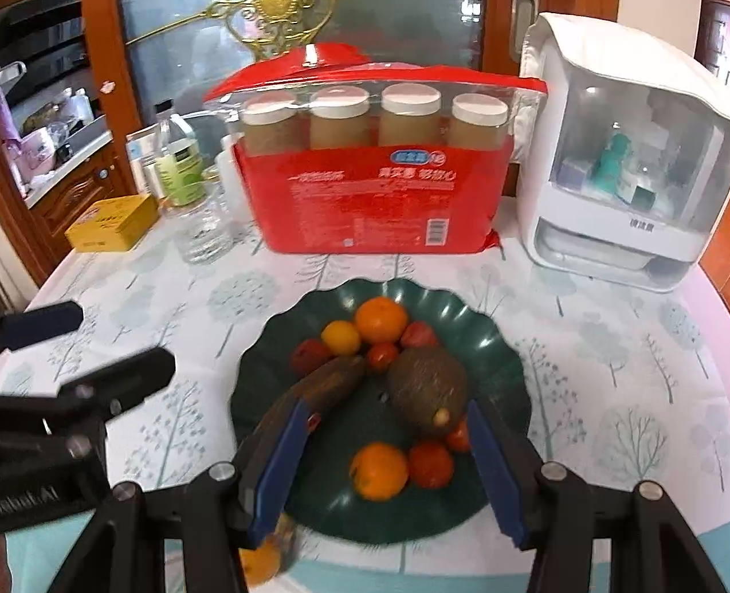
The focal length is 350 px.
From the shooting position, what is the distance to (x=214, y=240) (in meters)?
0.428

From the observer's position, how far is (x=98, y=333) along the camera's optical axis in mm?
355

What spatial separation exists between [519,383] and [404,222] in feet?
0.682

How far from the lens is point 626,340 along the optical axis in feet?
0.997

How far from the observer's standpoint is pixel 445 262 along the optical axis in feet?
1.327

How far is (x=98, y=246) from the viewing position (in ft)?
1.566

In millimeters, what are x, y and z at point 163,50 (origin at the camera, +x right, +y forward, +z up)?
(-362, 426, 436)

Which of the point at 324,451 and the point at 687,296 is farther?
the point at 687,296

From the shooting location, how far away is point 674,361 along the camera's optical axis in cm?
27.5

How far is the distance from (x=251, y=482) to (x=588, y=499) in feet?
0.267

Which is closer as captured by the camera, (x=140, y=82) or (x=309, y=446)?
(x=309, y=446)

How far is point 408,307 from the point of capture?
1.095ft

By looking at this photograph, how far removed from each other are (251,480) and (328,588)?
0.614 ft

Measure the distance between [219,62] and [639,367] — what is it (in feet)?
2.376

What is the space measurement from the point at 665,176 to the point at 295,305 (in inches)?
16.59

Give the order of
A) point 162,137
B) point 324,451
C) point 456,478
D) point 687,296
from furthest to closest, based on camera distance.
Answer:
point 162,137, point 687,296, point 324,451, point 456,478

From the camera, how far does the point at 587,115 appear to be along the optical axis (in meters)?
0.254

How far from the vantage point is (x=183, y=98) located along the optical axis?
49.2 cm

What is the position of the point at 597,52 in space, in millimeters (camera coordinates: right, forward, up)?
(198, 200, 219)

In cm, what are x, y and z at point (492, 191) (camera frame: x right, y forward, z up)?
(13.2, 34.0, 11.2)

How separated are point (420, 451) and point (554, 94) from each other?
33.7cm

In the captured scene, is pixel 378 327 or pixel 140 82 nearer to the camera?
pixel 378 327

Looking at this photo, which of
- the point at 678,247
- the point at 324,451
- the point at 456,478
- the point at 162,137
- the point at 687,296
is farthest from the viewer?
the point at 162,137
